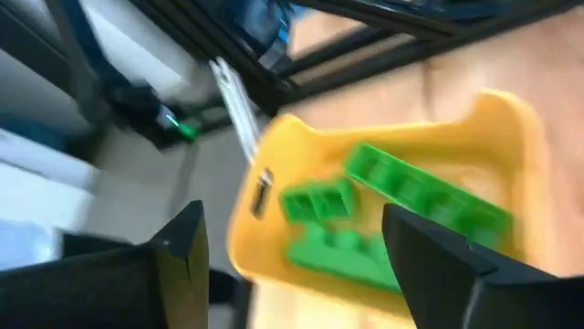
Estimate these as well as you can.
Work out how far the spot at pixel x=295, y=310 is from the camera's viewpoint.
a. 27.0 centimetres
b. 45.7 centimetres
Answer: a
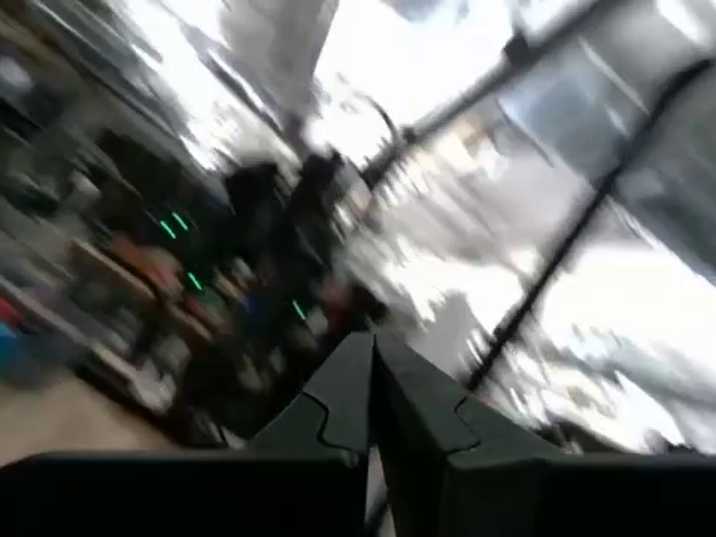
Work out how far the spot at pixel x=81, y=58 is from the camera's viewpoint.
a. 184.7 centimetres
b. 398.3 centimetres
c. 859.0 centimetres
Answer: b
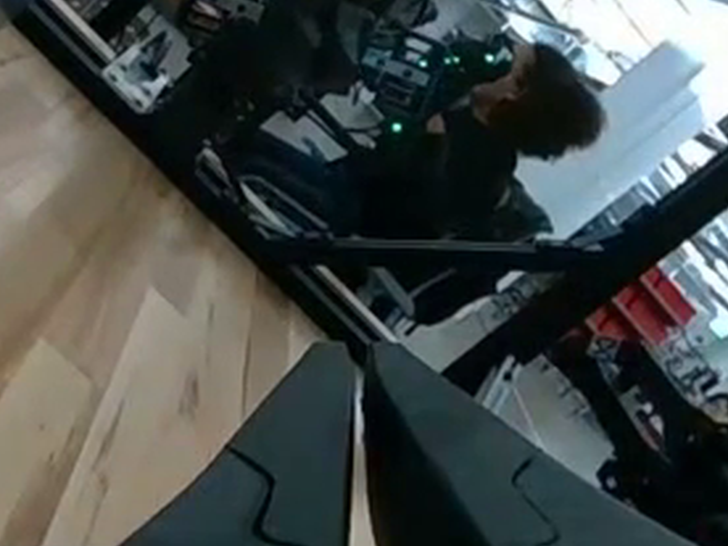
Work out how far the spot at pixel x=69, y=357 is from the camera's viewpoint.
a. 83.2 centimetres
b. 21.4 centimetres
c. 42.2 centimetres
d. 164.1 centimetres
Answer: c
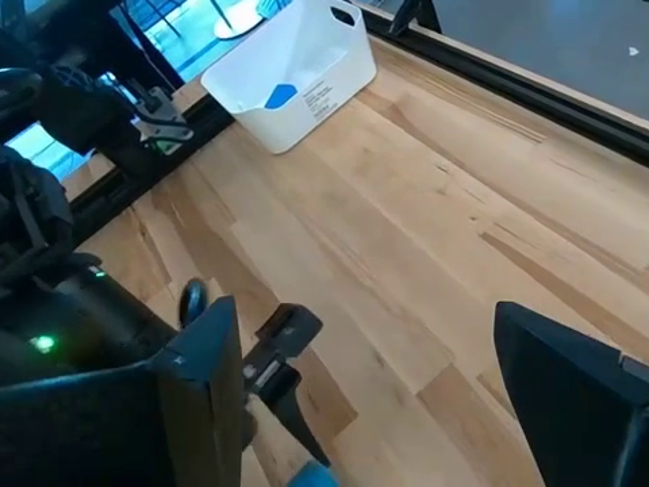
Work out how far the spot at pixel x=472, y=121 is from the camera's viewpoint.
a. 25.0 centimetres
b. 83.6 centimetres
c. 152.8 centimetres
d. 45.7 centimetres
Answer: d
